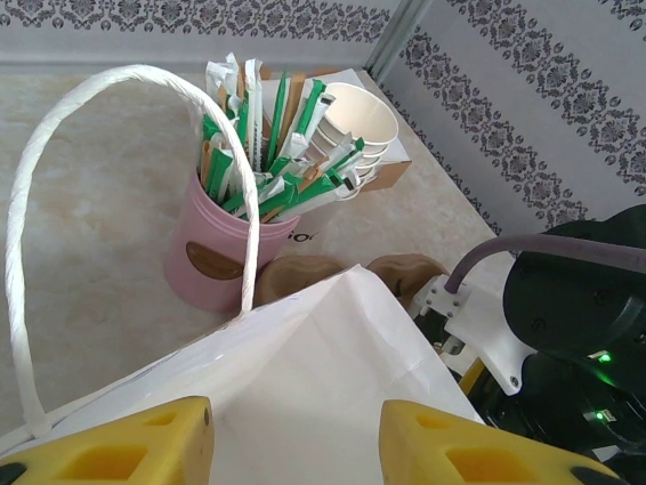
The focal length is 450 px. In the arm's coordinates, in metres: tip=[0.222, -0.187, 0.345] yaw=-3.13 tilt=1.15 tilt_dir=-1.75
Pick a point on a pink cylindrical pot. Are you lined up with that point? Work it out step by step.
Pink cylindrical pot: pixel (204, 247)
Where the gripper would land if lowered straight down: below the picture
Gap right in the picture: about 0.009 m
Gap up in the picture: about 0.216 m
Picture right, in the arm's axes = (cos(yaw), sin(yaw)) = (cos(-3.13), sin(-3.13)) = (-1.000, -0.012)
Picture up, in the arm's axes = (-sin(yaw), cos(yaw)) = (0.012, -1.000)
Move = gap right * picture right + gap up * picture up = 0.009 * (-1.000, -0.012) + 0.216 * (0.012, -1.000) = (-0.006, -0.216) m
Target = tip + move = (0.222, -0.187) + (-0.006, -0.216) = (0.216, -0.403) m
Length of the move = sqrt((-0.006)^2 + (-0.216)^2) = 0.216 m
Lined up (within 0.02 m)? 0.216 >= 0.02, so no
